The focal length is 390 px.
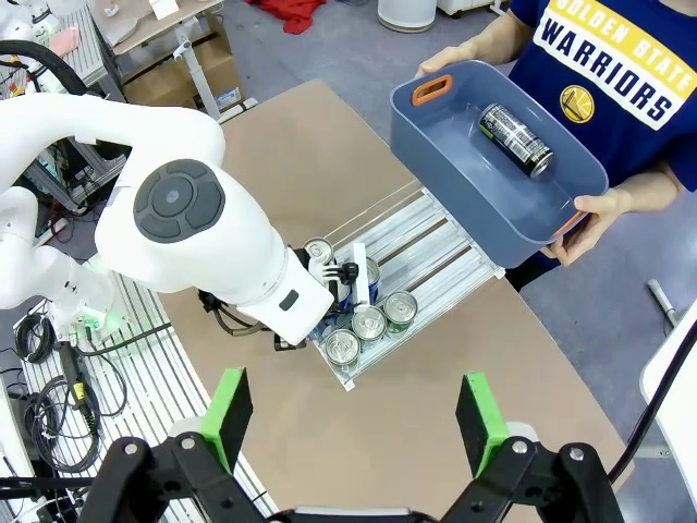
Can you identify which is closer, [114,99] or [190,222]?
[190,222]

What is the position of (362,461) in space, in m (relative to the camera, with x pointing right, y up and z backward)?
(0.025, -0.328, -0.624)

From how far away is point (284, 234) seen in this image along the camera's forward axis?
78.2cm

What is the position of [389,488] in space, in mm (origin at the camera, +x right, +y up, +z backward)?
(72, -375, -605)

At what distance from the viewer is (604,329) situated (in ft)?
5.278

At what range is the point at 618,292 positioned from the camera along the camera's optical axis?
1667 mm

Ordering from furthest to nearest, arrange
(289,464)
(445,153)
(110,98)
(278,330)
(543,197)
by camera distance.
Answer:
(110,98), (289,464), (445,153), (543,197), (278,330)

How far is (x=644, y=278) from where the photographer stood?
1689mm

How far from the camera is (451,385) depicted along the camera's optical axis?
667 millimetres

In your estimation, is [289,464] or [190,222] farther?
[289,464]

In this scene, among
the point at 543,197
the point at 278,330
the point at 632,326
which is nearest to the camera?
the point at 278,330

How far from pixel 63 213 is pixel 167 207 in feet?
7.216

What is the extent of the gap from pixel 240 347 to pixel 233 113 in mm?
1727

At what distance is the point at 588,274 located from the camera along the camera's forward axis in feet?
5.597

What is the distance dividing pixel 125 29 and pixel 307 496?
5.822 feet

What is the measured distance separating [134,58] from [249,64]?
743 mm

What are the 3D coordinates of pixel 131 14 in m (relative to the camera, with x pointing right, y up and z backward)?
(-0.988, 1.172, -1.325)

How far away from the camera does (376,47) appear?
7.257 ft

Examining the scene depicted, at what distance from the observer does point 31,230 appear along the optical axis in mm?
566

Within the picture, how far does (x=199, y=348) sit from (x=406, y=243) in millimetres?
449

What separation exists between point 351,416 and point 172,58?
6.559 feet

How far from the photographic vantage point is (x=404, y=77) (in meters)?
2.109

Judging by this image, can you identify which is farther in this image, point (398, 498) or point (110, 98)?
point (110, 98)
